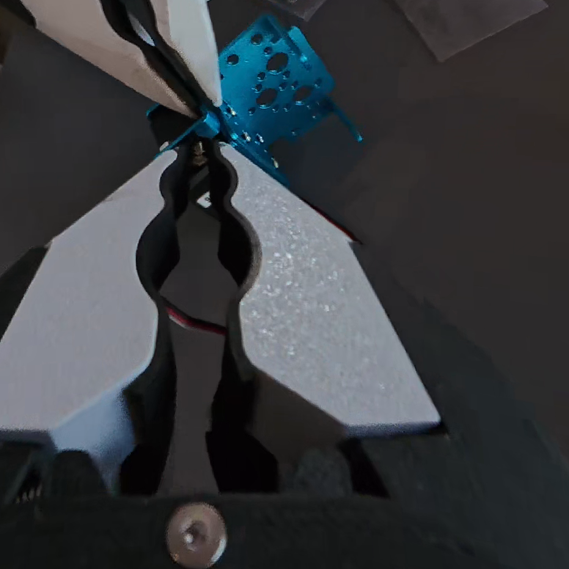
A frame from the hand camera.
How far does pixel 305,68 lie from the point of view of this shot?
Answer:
Pixel 305,68 lies at roughly 15.7 centimetres from the camera.
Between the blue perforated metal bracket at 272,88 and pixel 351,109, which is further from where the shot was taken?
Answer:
Comparing pixel 351,109 with the blue perforated metal bracket at 272,88, the object at greater depth is pixel 351,109.
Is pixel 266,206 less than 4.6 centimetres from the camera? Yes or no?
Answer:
No
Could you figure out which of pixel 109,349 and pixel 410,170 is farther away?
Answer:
Of pixel 109,349 and pixel 410,170, the one farther from the camera is pixel 410,170.
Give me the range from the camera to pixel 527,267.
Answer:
Pixel 527,267 sits 17.6 centimetres from the camera.
